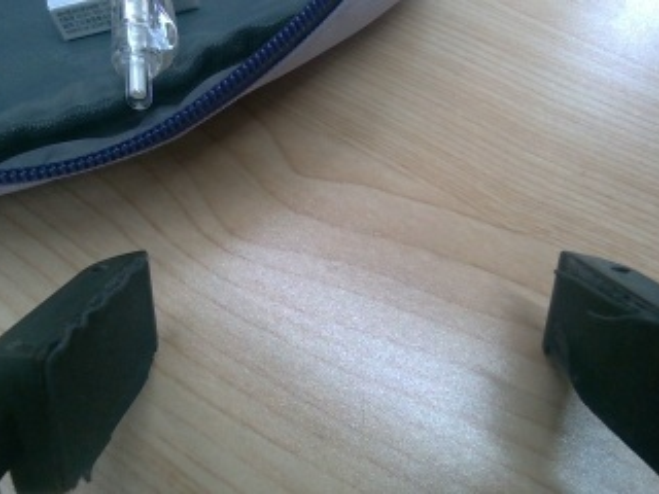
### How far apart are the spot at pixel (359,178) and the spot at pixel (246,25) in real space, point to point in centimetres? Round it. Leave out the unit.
5

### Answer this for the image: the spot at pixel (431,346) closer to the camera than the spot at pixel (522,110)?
Yes

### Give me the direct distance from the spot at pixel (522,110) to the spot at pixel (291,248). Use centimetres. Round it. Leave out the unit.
8

